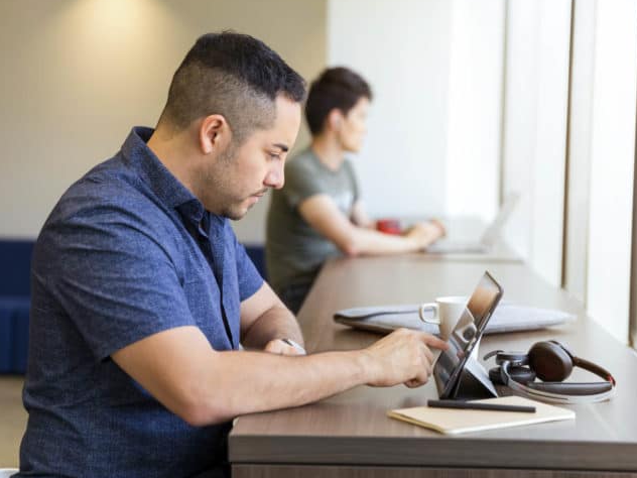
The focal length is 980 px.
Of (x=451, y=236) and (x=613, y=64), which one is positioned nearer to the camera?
(x=613, y=64)

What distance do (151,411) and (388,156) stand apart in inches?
139

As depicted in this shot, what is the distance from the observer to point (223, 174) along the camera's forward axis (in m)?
1.65

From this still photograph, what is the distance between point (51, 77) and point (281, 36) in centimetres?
142

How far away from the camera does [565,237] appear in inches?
124

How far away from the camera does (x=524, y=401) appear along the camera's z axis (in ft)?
4.77

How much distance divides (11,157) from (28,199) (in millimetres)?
274

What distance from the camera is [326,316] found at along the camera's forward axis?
2345 mm

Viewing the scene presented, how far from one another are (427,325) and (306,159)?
182 centimetres

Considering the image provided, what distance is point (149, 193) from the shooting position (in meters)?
1.59

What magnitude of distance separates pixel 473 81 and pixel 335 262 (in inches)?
81.9

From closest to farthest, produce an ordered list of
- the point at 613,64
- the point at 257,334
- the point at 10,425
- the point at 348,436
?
the point at 348,436 < the point at 257,334 < the point at 613,64 < the point at 10,425

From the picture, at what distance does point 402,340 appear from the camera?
5.28 feet

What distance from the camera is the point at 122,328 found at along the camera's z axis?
138cm

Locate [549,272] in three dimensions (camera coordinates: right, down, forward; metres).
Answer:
(0.87, 0.13, 3.71)

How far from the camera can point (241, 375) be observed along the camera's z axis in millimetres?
1410

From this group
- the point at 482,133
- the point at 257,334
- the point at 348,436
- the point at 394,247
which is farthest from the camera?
the point at 482,133

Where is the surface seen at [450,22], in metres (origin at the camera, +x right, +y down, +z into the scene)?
(0.64, -1.06, 4.79)

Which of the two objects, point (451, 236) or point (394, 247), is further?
point (451, 236)

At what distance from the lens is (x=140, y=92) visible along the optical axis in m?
5.93

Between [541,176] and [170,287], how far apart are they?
283cm

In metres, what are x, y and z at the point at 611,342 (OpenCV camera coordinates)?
(0.60, 0.21, 2.01)

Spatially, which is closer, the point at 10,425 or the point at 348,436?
the point at 348,436
